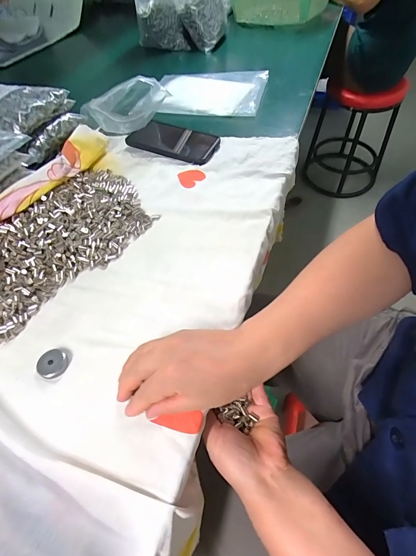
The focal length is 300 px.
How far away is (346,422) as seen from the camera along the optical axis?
15.23 inches

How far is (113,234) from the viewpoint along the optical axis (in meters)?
0.412

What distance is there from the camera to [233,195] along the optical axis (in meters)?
0.456

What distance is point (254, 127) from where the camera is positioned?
1.968 feet

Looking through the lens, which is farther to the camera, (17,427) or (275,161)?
(275,161)

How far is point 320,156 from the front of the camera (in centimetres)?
177.1

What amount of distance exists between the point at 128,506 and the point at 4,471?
0.374ft

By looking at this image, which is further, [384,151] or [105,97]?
[384,151]

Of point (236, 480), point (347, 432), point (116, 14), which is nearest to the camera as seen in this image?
point (236, 480)

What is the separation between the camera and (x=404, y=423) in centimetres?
24.4

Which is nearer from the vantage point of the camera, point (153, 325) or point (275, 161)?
point (153, 325)

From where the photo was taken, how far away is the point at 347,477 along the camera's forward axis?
333mm

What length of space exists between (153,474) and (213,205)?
33.4 cm

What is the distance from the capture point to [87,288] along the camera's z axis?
368 millimetres

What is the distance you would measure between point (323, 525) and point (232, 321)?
186 mm

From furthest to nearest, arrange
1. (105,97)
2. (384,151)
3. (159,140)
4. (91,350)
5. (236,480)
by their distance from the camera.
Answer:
(384,151), (159,140), (105,97), (91,350), (236,480)

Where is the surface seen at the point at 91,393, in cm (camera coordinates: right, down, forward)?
(-11.4, 11.4, 29.2)

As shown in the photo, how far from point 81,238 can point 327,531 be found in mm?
404

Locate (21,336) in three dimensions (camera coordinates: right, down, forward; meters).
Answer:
(-0.210, 0.066, 0.334)

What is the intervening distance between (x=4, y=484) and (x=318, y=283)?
0.319m

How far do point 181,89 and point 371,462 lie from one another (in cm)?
81.3

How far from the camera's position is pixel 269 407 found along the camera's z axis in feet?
1.025

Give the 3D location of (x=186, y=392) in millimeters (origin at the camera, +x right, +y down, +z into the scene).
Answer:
(-17, 93, 241)
